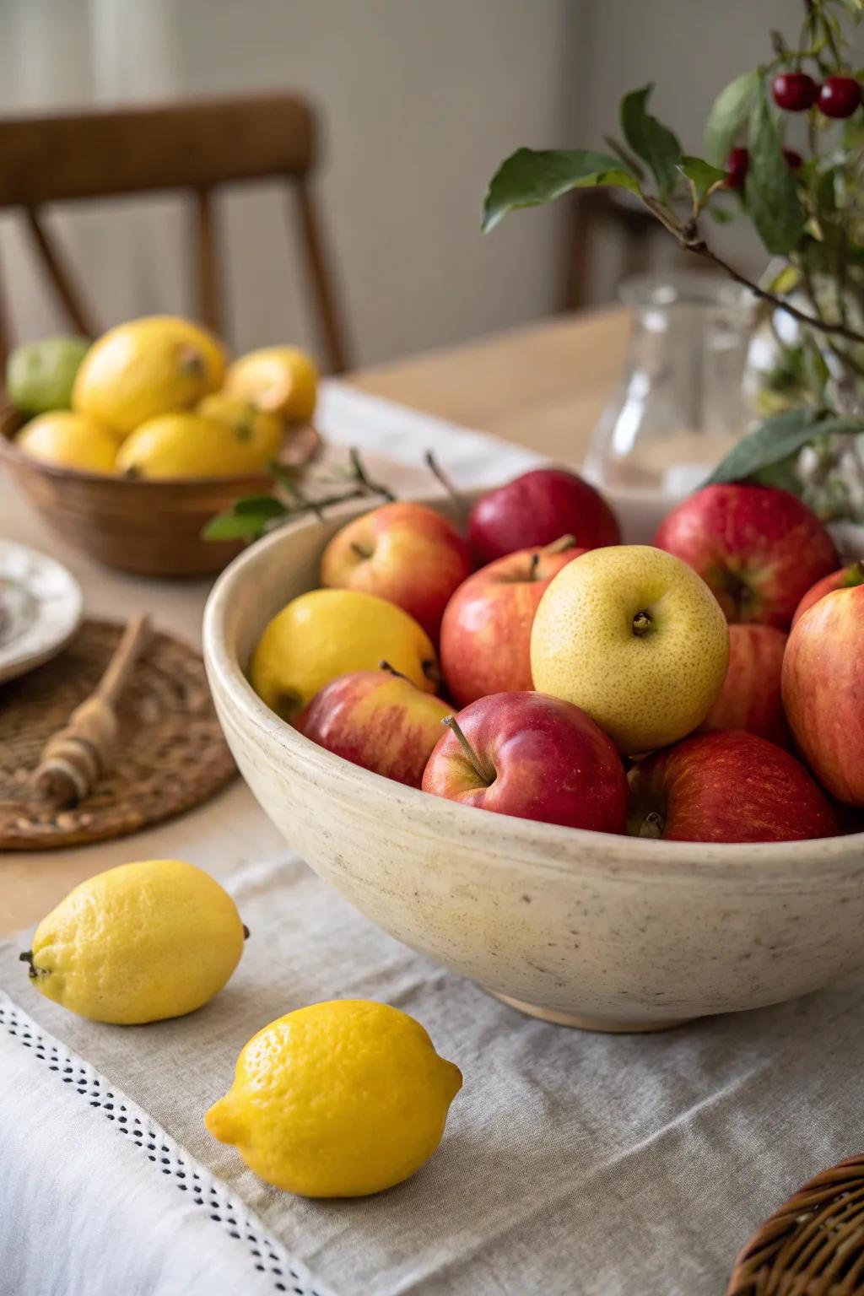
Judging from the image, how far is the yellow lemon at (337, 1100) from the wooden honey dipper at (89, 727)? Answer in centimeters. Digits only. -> 31.7
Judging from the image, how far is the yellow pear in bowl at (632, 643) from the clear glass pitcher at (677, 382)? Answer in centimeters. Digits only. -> 52.9
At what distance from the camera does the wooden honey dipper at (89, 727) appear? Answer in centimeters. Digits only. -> 95.3
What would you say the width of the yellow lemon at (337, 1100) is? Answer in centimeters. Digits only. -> 6.9
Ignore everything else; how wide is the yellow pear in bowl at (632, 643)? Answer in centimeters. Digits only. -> 7.9
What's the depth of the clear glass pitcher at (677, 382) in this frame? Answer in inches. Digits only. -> 49.6
